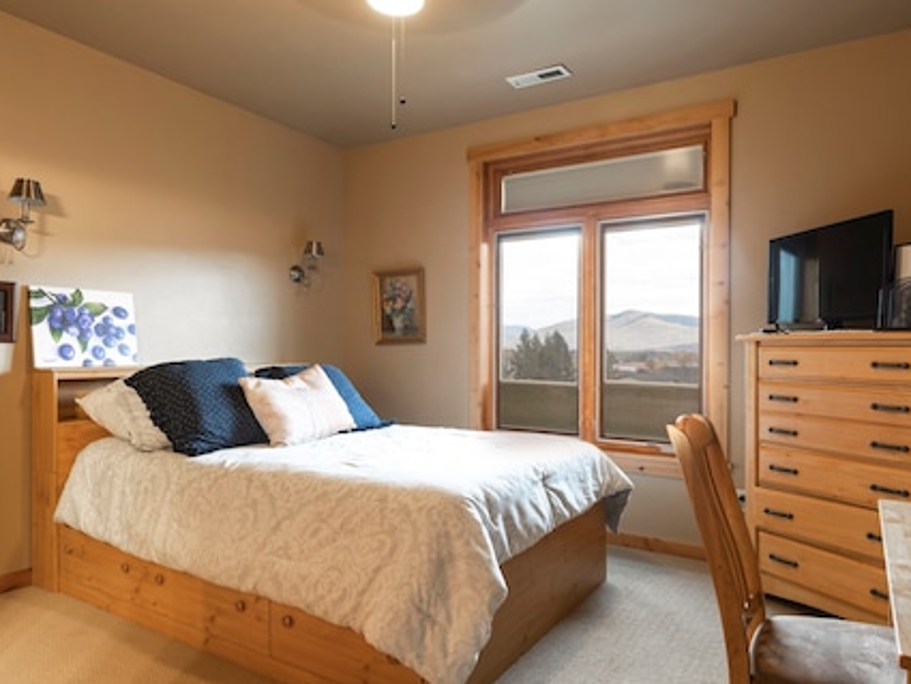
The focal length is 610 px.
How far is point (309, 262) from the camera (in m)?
4.438
